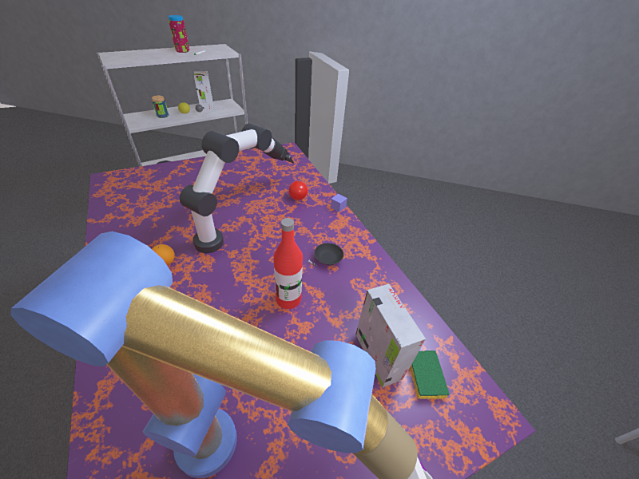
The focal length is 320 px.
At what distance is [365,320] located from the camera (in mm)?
791

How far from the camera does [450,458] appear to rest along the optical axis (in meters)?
0.678

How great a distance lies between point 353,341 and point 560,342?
1.771 meters

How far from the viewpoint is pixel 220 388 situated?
1.808 feet

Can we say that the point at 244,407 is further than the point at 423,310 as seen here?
No

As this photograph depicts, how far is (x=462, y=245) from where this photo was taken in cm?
251.5

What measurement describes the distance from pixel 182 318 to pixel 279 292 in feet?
1.864

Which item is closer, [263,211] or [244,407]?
[244,407]

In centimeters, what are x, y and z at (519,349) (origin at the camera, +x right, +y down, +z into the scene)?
(118.6, 65.1, 188.1)

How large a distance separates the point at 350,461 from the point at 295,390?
43.4cm

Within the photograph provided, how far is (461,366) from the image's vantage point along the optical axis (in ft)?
2.721

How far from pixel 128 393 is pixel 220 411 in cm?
23.4

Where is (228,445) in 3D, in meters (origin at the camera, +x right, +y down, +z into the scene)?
(-0.183, 0.417, 0.642)

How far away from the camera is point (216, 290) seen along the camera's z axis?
3.145ft

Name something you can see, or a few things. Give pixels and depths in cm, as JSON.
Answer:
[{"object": "bowl", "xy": [328, 254], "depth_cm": 109.3}, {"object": "bottle", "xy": [287, 268], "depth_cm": 80.5}, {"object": "box", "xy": [388, 334], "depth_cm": 68.4}, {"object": "cube", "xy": [339, 203], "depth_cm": 124.5}]

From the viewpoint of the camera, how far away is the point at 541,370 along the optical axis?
1795mm

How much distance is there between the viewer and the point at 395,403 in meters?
0.753
